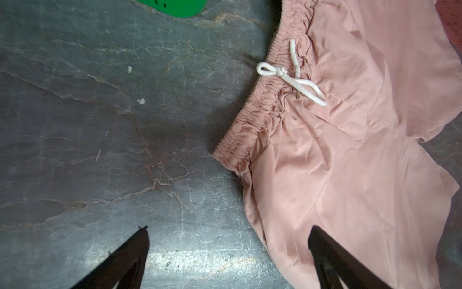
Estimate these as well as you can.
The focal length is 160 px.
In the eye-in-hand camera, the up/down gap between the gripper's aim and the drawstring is 3.0 inches up.
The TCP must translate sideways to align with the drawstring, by 1.9 inches to the right.
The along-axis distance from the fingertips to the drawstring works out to 4.9 inches.
